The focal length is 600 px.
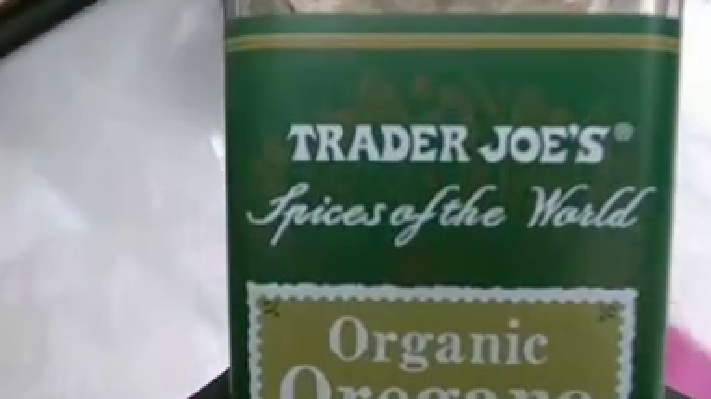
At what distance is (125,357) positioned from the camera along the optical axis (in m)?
0.32

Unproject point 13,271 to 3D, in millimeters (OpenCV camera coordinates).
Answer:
(-225, 48, 395)

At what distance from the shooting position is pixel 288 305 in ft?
0.18

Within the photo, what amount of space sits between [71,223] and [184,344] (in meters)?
0.15

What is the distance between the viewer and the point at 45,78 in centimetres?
54.3

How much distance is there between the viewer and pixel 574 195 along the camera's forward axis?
55 mm

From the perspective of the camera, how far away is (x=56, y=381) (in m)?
0.33

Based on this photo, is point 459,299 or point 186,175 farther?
point 186,175

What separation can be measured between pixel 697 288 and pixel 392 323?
0.772ft

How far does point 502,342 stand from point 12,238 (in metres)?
0.44

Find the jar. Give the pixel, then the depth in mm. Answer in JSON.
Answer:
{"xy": [452, 236], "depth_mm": 55}

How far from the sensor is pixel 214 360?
0.30m

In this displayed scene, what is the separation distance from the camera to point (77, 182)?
432 mm

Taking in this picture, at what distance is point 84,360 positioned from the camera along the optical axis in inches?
12.92

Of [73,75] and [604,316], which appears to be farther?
[73,75]

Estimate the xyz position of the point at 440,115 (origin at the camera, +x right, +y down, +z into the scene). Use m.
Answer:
(0.008, -0.007, 0.055)

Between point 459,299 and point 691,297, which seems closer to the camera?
point 459,299

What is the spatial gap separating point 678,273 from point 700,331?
2.7 centimetres
